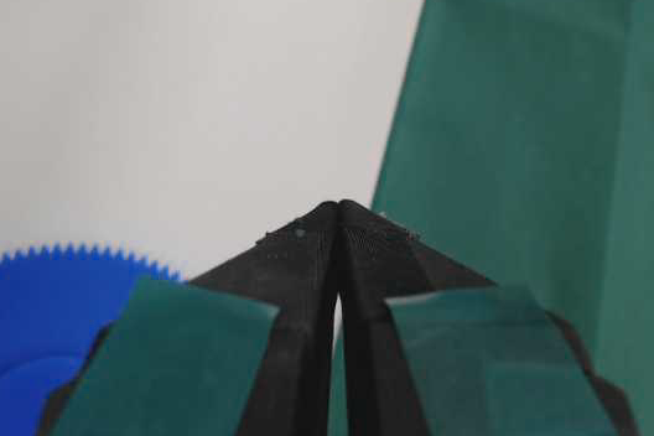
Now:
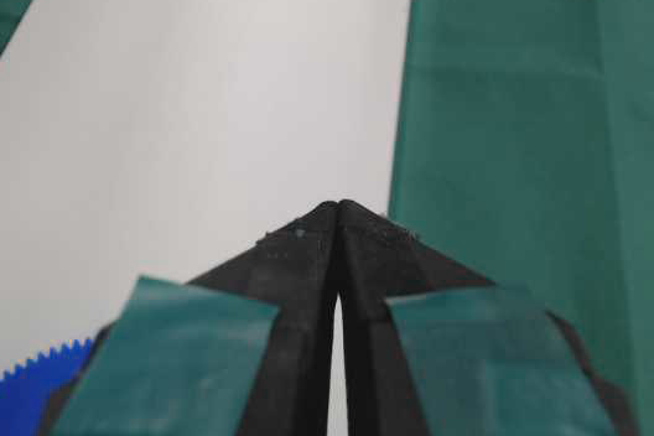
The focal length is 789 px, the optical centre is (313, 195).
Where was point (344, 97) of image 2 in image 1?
[359, 11]
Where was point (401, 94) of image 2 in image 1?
[418, 17]
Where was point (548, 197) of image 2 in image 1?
[545, 156]
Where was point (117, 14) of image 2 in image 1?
out of view
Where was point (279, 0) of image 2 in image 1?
out of view
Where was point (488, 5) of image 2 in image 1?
out of view
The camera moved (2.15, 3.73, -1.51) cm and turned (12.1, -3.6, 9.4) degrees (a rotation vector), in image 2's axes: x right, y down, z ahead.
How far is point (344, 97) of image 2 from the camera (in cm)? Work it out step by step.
In image 1: (359, 11)
Lens distortion: small
With the camera's turn undone = (359, 11) rotated by (-12.1, 3.6, -9.4) degrees = (390, 171)
Parallax in y = 171 - 97 = 74 px
Pixels from centre = 171 - 195 = -24 px
Depth = (focal length * move down - pixels from centre * move ahead) / parallax = (789 * 3.73 - (-24) * (-1.51)) / 74 = (2942.97 - 36.24) / 74 = 2906.73 / 74 = 39.3 cm
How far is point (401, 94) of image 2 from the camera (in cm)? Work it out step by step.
In image 1: (418, 17)
Lens distortion: small
With the camera's turn undone = (418, 17) rotated by (-12.1, 3.6, -9.4) degrees = (449, 167)
Parallax in y = 167 - 94 = 73 px
Pixels from centre = 167 - 195 = -28 px
Depth = (focal length * move down - pixels from centre * move ahead) / parallax = (789 * 3.73 - (-28) * (-1.51)) / 73 = (2942.97 - 42.28) / 73 = 2900.69 / 73 = 39.7 cm
